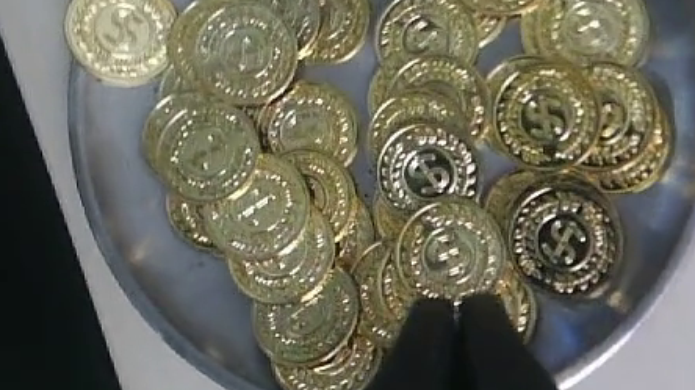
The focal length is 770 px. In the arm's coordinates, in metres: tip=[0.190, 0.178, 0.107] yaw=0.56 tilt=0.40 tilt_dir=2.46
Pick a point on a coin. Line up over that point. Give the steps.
Coin: pixel (443, 248)
Going straight down, the gripper lands at: (485, 253)
Error right in the image ~ -0.013 m
Error up in the image ~ 0.001 m
Image right, in the arm's axes = (cos(yaw), sin(yaw)) = (cos(0.56), sin(0.56)) = (0.847, 0.531)
Image up, in the arm's axes = (-sin(yaw), cos(yaw)) = (-0.531, 0.847)
Move = error right * image right + error up * image up = -0.013 * (0.847, 0.531) + 0.001 * (-0.531, 0.847) = (-0.012, -0.006) m
Target = tip + move = (0.190, 0.178) + (-0.012, -0.006) = (0.178, 0.172) m
Length of the move = sqrt((-0.012)**2 + (-0.006)**2) = 0.013 m
Lined up already (within 0.02 m)? 0.013 < 0.02, so yes
